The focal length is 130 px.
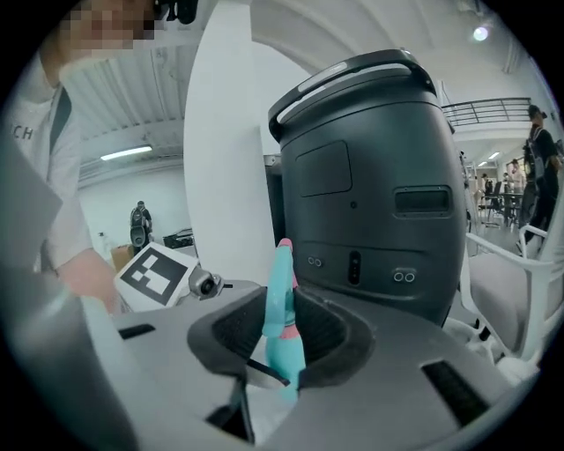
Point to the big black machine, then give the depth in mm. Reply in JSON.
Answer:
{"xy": [370, 177], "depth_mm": 241}

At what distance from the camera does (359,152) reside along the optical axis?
24.5 centimetres

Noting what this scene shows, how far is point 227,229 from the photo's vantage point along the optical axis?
36.5cm

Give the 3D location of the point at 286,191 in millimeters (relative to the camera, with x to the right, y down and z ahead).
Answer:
(18, -110, 438)

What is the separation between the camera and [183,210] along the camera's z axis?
10.275 ft

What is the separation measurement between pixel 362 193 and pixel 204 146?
423 mm

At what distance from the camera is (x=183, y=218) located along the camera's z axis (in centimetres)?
315.0

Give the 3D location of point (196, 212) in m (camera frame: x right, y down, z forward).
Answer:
(-0.223, -0.031, 0.317)

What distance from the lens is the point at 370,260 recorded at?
0.876 ft

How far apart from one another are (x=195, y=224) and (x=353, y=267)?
1.384 ft

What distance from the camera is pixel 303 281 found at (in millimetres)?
427

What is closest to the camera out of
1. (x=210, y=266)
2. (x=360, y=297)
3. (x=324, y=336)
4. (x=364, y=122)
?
(x=324, y=336)

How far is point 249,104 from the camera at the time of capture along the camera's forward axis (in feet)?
1.192

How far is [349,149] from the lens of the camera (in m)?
0.258

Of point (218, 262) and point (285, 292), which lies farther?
point (218, 262)

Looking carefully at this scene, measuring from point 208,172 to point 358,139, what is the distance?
0.382m

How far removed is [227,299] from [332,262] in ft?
1.051

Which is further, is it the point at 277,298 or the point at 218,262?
the point at 218,262
